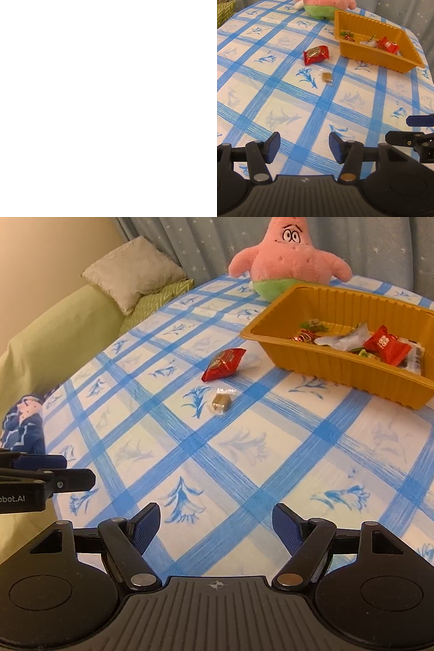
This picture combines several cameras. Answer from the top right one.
Would the red snack packet at (315, 54) go between two walls 6.1 cm apart? (Y/N) Answer: Y
Please compare the blue-checked cloth at (273, 100) and the red snack packet at (315, 54) and say which is nearer to the camera. Answer: The blue-checked cloth
From the image, estimate how long the red snack packet at (315, 54) really is. Answer: 6.5 cm
Could you estimate how far the orange tray at (386, 58) is from the camera? Answer: 34.0 cm
